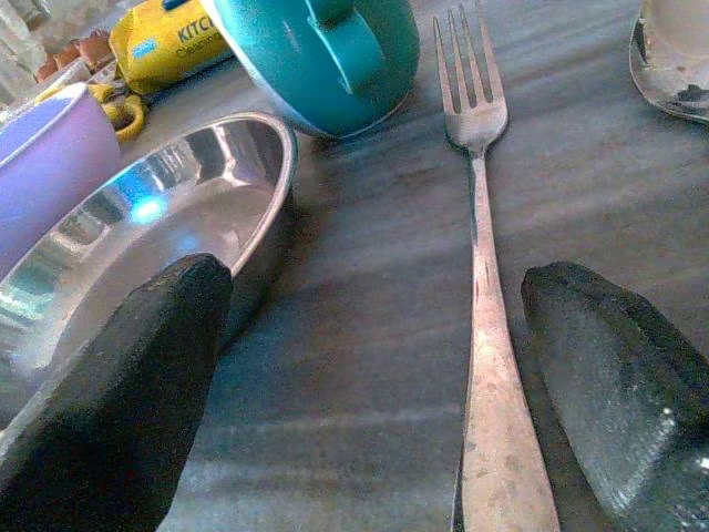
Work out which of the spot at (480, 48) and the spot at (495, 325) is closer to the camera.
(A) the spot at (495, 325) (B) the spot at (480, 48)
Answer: (A)
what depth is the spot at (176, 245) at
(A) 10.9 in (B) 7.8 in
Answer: (B)
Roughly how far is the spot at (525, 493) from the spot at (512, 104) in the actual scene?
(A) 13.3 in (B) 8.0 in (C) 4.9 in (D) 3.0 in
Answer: (C)
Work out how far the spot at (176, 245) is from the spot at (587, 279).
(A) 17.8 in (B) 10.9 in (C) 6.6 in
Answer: (C)
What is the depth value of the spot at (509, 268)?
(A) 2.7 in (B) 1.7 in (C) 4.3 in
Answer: (C)
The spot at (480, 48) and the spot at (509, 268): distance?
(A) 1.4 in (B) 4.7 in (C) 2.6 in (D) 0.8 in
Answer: (B)
